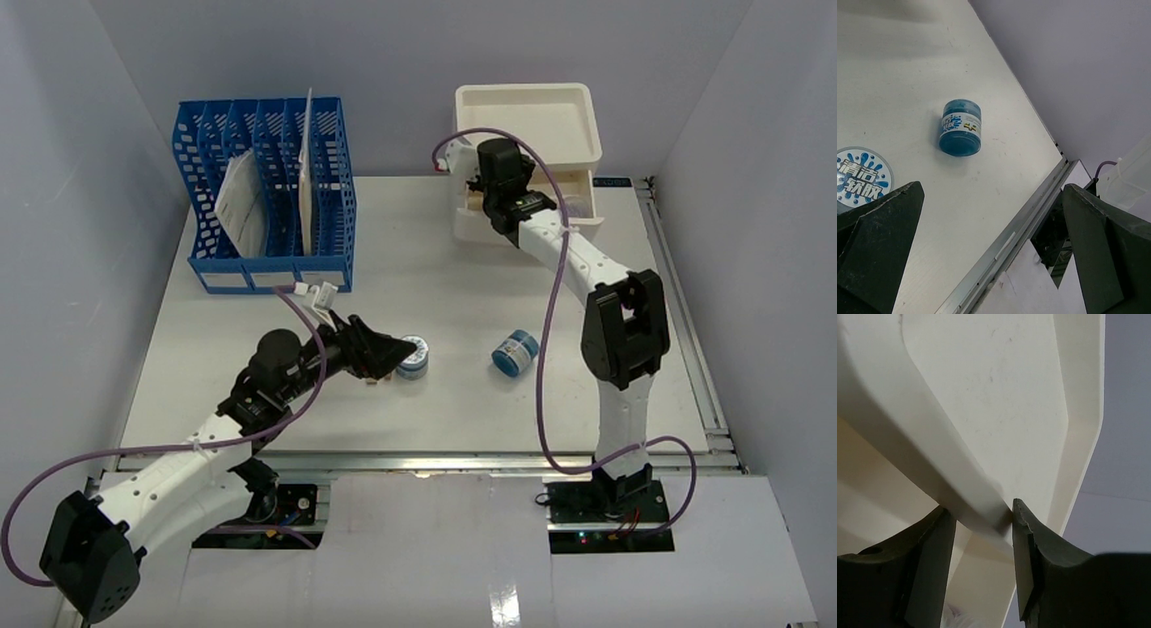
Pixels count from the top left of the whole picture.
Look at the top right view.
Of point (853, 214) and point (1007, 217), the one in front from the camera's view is point (853, 214).
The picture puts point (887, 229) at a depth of 11 cm.
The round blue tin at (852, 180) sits 23 cm from the camera.
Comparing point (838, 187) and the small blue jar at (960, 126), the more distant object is the small blue jar at (960, 126).
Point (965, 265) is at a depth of 36 cm.
